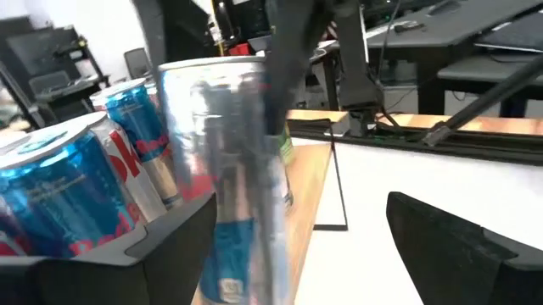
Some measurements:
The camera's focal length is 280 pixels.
Please tell me the depth of the silver canned beverage at pixel (226, 156) as seen from the camera.
Answer:
The distance between the camera and the silver canned beverage at pixel (226, 156) comes out to 0.119 meters.
In the gripper's own coordinates, how far up or down is the silver canned beverage at pixel (226, 156) from its approach axis?
Answer:
From the hand camera's perspective, the silver canned beverage at pixel (226, 156) is offset from the gripper centerline by 0.014 meters up.
Where's the silver canned beverage at pixel (226, 156) relative to the claw, left or right?
Answer:
To line up with the silver canned beverage at pixel (226, 156), the gripper must shift left.
